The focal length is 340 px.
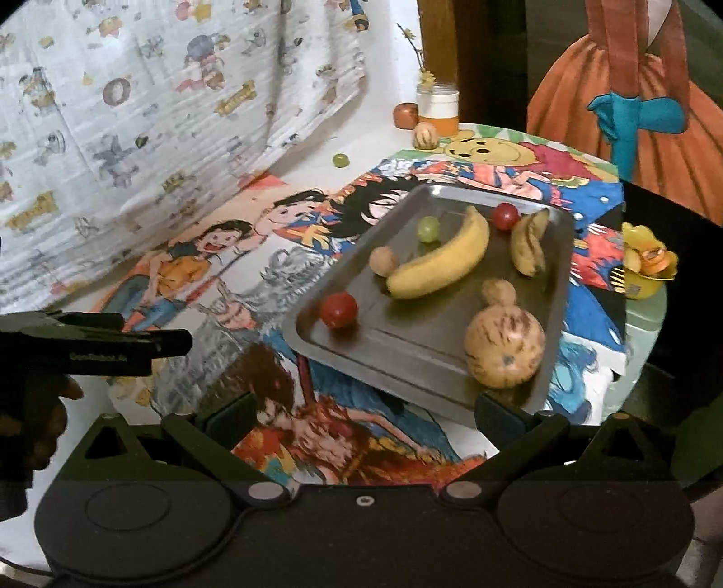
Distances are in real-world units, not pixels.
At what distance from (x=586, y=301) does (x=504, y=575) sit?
283mm

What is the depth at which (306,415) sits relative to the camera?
219 millimetres

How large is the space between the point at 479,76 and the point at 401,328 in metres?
0.703

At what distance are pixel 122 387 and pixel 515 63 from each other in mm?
968

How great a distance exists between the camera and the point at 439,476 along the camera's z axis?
0.179 m

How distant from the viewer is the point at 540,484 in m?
0.052

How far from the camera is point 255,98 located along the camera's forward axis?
0.391 metres

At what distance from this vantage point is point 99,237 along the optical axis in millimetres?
311

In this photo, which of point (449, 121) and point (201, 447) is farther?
point (449, 121)

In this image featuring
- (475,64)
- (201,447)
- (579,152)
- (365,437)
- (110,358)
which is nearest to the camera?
(201,447)

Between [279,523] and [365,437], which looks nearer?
[279,523]

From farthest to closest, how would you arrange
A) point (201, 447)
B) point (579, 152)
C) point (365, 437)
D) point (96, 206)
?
point (579, 152) > point (96, 206) > point (365, 437) > point (201, 447)

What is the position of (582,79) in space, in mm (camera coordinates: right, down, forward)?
(503, -536, 517)

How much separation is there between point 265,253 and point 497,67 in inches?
30.33

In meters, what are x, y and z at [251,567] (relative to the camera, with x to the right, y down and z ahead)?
(-0.016, 0.036, 0.035)

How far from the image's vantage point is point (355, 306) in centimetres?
26.2

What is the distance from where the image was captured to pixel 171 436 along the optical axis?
6.8 cm

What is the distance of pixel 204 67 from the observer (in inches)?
12.22

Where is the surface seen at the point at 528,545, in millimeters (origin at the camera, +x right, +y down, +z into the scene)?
(25, 36, 38)

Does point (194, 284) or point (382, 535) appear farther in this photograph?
point (194, 284)

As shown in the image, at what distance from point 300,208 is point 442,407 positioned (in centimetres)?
33.5

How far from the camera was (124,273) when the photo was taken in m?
0.369

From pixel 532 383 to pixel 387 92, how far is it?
67.5 cm
